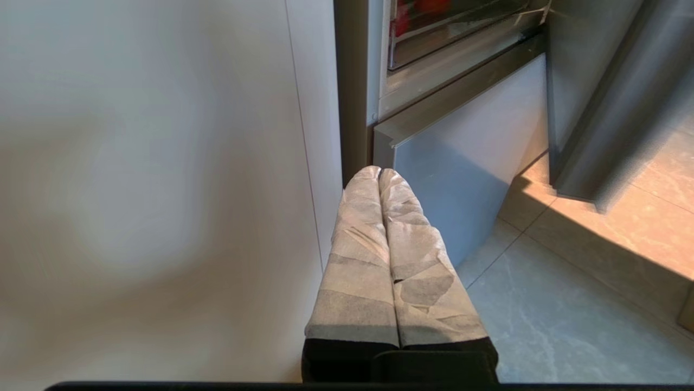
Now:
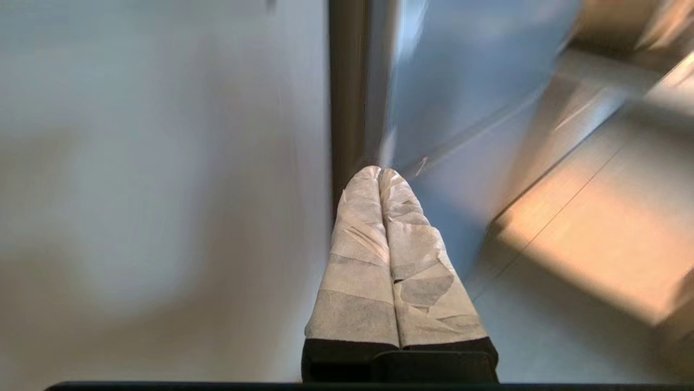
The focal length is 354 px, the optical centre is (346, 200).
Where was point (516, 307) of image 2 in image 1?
[537, 267]
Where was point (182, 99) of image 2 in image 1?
[176, 42]
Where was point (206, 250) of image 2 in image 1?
[216, 209]
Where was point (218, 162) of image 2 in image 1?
[222, 115]
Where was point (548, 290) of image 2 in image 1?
[571, 249]
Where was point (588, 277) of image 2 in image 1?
[614, 236]
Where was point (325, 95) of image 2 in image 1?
[335, 38]
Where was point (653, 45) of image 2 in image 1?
out of view
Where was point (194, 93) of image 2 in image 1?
[189, 35]
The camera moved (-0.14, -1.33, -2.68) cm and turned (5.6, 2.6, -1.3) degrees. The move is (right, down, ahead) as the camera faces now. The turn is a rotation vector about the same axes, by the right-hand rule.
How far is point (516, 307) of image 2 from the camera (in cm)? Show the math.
Same point in image 1: (537, 267)
Lens distortion: small
With the camera's turn undone = (537, 267) rotated by (-5.6, -2.6, 1.3) degrees = (519, 306)
Parallax in x = 519 - 516 = 3 px, too small to triangulate
Estimated depth ≈ 126.8 cm
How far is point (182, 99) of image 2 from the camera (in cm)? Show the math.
Same point in image 1: (176, 42)
Lens distortion: small
With the camera's turn undone = (176, 42) rotated by (-5.6, -2.6, 1.3) degrees = (166, 75)
Parallax in y = 75 - 99 = -24 px
Pixels from centre = 75 - 200 = -125 px
Depth = (focal length * move down - pixels from centre * move ahead) / parallax = (354 * (-1.33) - (-125) * (-2.68)) / (-24) = (-470.82 - 335) / (-24) = -805.82 / (-24) = 33.6 cm
